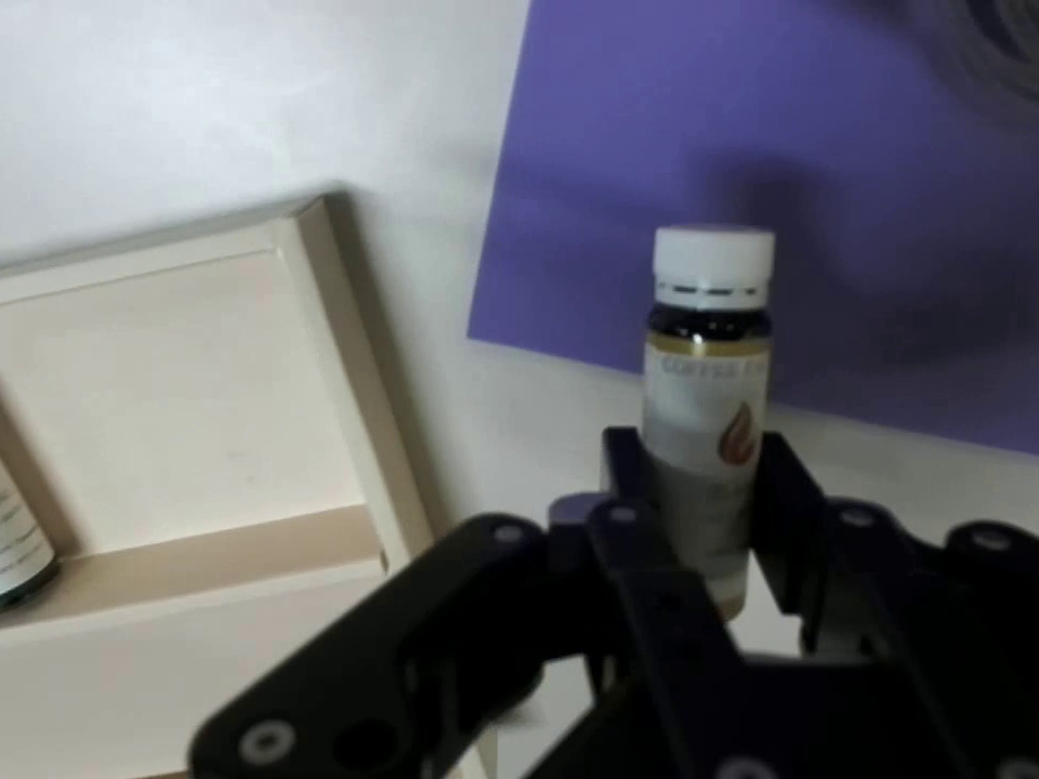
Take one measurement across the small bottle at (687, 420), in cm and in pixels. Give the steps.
Physical size ≈ 2.4 cm
Endpoints: (641, 417), (765, 426)
Size in the image = √((765 - 641)² + (426 - 417)²) = 124 px
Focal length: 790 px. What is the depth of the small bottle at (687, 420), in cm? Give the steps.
Depth = focal length · physical size / size in the image = 790 · 2.4 / 124 = 15.3 cm
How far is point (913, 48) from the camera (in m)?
0.183
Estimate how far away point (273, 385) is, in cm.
21.5
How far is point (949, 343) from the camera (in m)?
0.213
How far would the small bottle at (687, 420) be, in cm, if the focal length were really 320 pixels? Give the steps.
Depth = focal length · physical size / size in the image = 320 · 2.4 / 124 = 6.2 cm
